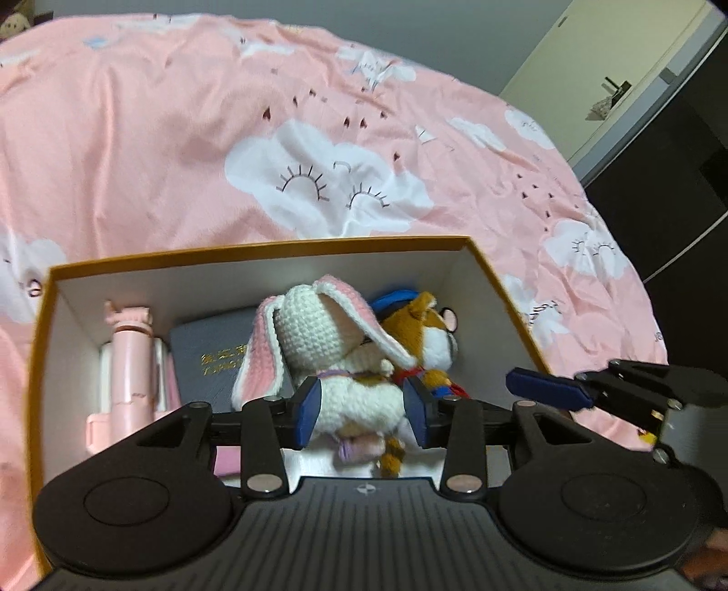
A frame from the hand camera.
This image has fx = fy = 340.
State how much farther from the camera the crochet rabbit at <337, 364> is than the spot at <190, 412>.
12.6 centimeters
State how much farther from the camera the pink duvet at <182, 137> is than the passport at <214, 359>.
6.1 centimeters
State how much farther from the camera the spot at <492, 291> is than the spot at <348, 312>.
4.0 centimeters
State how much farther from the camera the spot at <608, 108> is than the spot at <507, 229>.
88.1 centimeters
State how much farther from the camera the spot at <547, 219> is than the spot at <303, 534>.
53.2 centimeters
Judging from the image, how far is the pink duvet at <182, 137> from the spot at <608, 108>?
219.8 centimeters
